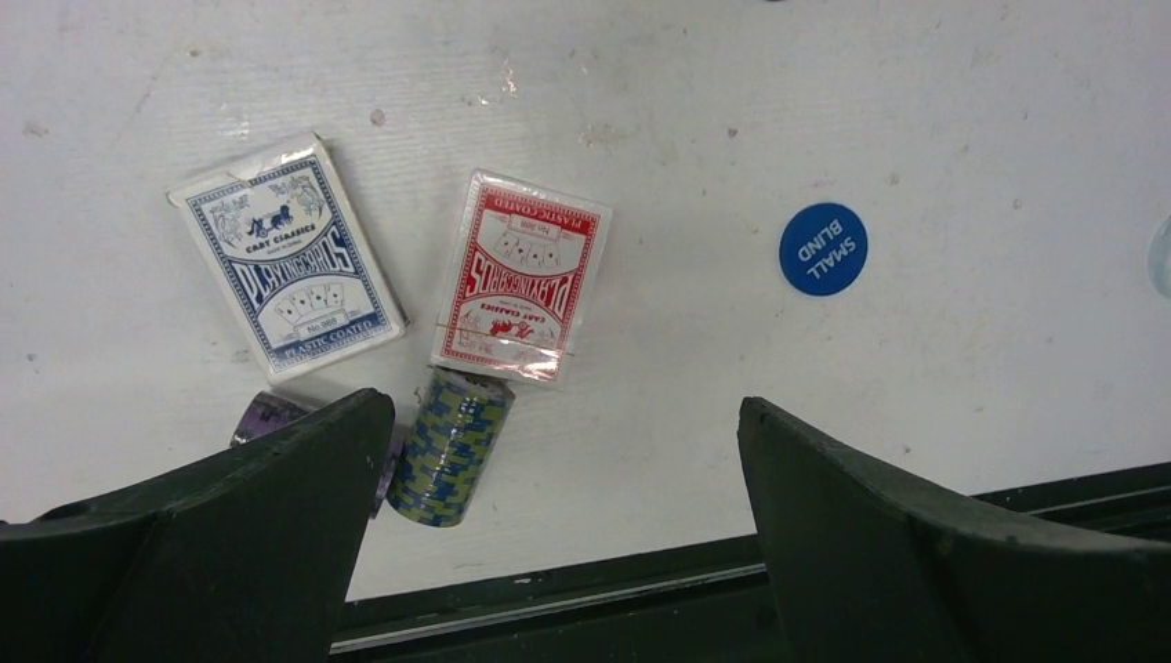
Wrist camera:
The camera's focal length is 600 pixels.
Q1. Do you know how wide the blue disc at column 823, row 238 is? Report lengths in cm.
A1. ~4.9 cm.

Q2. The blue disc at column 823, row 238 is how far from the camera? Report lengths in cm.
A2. ~31.0 cm.

